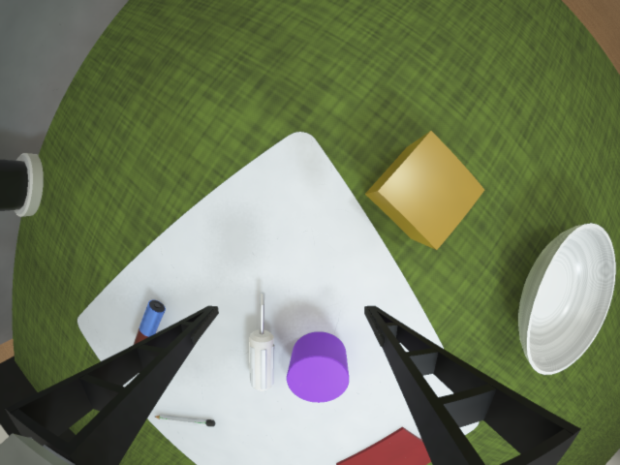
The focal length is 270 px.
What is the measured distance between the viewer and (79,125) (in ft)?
0.700

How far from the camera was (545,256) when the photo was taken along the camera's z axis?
6.31 inches

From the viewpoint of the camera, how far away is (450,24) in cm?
18.0

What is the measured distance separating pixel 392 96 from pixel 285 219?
0.136 metres

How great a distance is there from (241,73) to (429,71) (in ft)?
0.544

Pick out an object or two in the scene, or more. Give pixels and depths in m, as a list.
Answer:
- block (426, 191): 0.151 m
- screwdriver (262, 354): 0.201 m
- tile (391, 451): 0.227 m
- bowl (567, 297): 0.196 m
- battery (150, 320): 0.209 m
- pencil (186, 420): 0.235 m

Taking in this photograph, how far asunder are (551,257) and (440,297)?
0.106 metres

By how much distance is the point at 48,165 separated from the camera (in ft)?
0.728

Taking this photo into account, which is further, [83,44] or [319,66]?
[83,44]

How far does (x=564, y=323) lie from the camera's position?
0.191 meters

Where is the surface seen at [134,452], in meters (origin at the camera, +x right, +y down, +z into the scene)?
(-0.299, 0.375, 0.270)

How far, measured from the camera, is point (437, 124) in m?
0.195

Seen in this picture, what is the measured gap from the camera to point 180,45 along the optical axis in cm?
19.8

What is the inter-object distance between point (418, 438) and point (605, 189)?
0.388 metres

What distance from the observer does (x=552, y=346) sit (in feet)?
0.608

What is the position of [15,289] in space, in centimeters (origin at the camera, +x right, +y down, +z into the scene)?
(-52.3, 10.1, 25.3)

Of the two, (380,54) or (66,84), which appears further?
(66,84)
